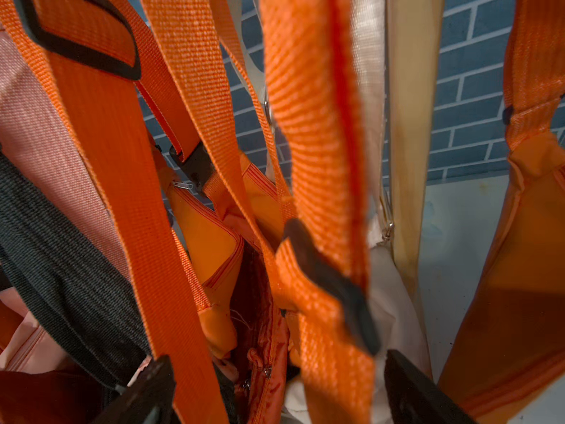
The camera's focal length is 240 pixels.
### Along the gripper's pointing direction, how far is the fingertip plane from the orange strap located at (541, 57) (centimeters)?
~9.4 cm.

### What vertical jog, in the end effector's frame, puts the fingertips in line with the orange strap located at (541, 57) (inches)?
Up: 4.1 in.

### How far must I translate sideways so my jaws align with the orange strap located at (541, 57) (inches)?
Right: 5.7 in.

